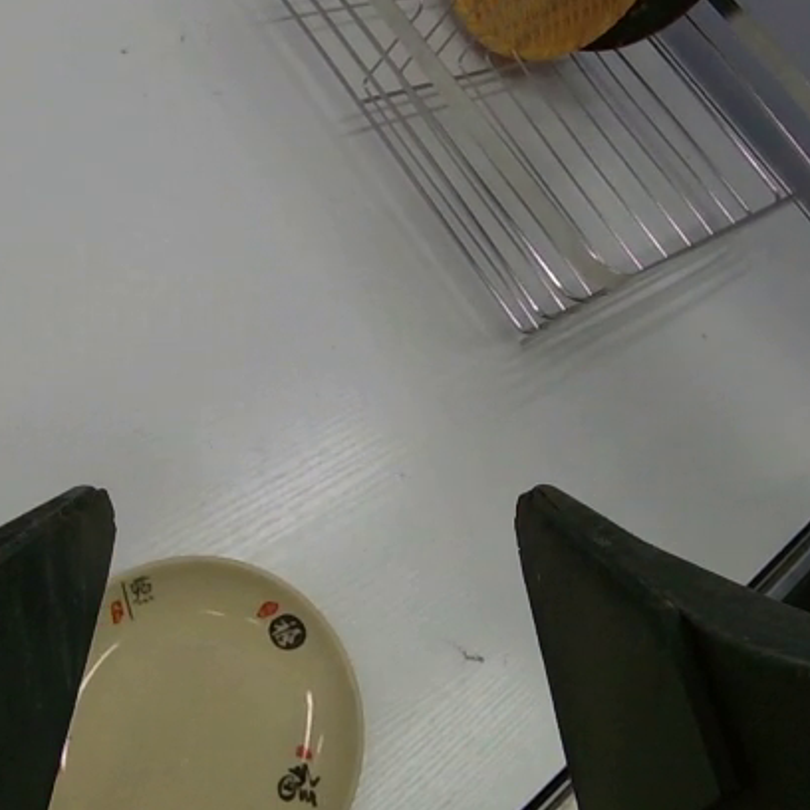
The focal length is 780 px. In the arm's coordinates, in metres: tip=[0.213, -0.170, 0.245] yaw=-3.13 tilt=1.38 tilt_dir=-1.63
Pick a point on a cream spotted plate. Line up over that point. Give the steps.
Cream spotted plate: at (213, 749)
Going straight down, the gripper lands at: (165, 681)
Offset right in the picture ≈ 0.025 m
Offset up in the picture ≈ -0.028 m
Picture right, in the arm's axes = (cos(yaw), sin(yaw)) = (cos(-3.13), sin(-3.13)) = (-1.000, -0.012)
Picture up, in the arm's axes = (-sin(yaw), cos(yaw)) = (0.012, -1.000)
Move = offset right · picture right + offset up · picture up = 0.025 · (-1.000, -0.012) + (-0.028) · (0.012, -1.000) = (-0.025, 0.028) m
Goal = tip + move = (0.213, -0.170) + (-0.025, 0.028) = (0.188, -0.142) m
Distance to move = √((-0.025)² + 0.028²) = 0.038 m
Lined up before moving (within 0.02 m)? 0.038 ≥ 0.02, so no
